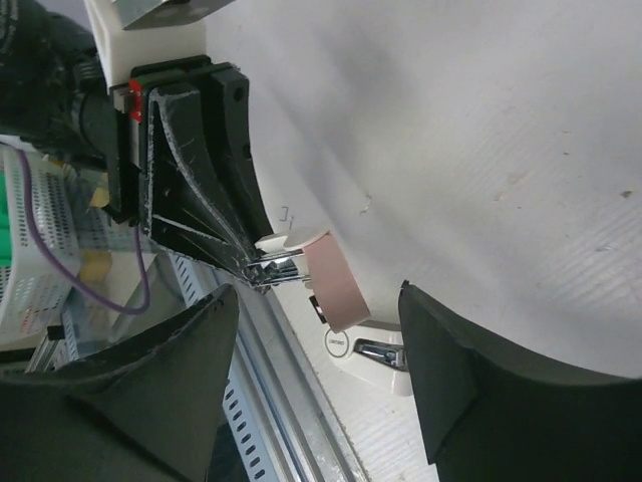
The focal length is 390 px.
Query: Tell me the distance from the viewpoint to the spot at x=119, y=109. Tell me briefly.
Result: Its depth is about 18.1 cm.
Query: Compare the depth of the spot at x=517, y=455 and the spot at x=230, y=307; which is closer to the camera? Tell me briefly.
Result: the spot at x=517, y=455
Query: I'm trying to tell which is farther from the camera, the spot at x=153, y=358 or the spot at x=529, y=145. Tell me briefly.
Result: Probably the spot at x=529, y=145.
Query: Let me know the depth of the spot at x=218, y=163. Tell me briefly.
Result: Close to 22.7 cm.
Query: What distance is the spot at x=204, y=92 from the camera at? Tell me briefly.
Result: Around 20.7 cm.
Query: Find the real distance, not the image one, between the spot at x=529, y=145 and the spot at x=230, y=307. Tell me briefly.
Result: Roughly 19.1 cm in a straight line.
